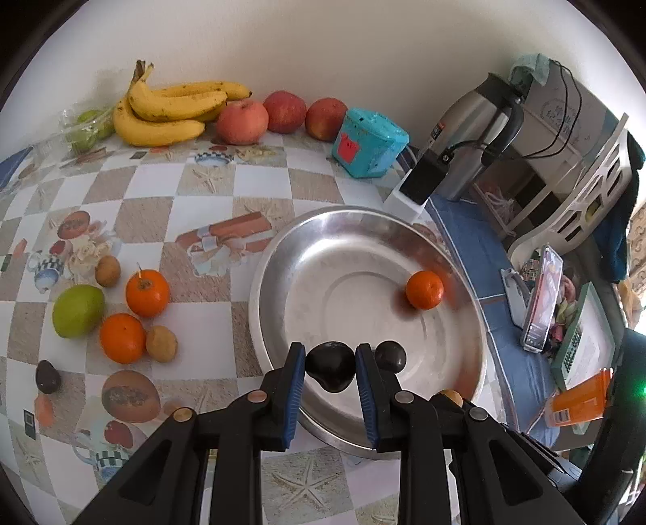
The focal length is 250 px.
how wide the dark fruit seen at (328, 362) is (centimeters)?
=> 2.5 cm, roughly.
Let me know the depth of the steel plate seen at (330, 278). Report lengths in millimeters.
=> It's 232 mm away.
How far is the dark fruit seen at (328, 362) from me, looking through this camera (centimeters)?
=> Roughly 11.3 cm from the viewpoint.
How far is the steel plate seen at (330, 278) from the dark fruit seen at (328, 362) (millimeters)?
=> approx 126 mm
